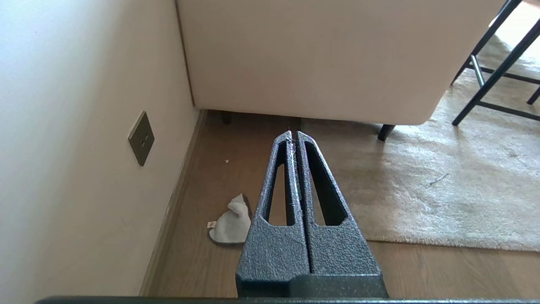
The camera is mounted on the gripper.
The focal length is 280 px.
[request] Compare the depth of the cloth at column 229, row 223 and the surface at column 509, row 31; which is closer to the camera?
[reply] cloth at column 229, row 223
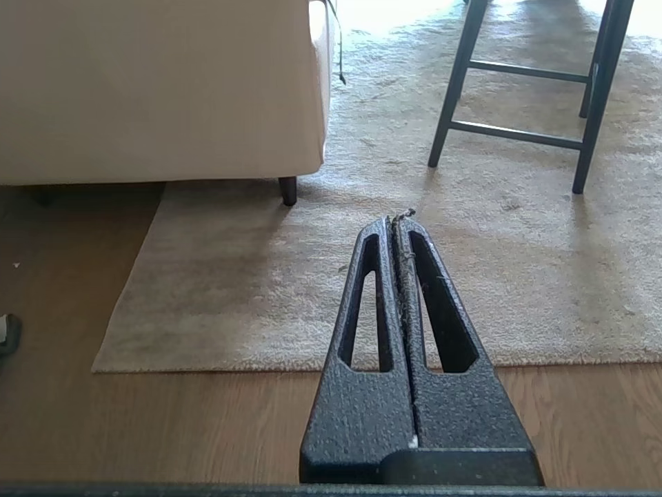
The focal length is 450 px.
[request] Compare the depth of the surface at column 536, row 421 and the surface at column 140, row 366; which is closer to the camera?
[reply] surface at column 536, row 421
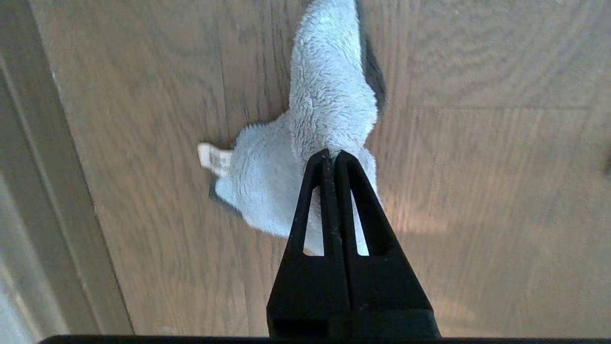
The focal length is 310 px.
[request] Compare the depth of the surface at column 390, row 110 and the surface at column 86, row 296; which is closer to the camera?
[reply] surface at column 390, row 110
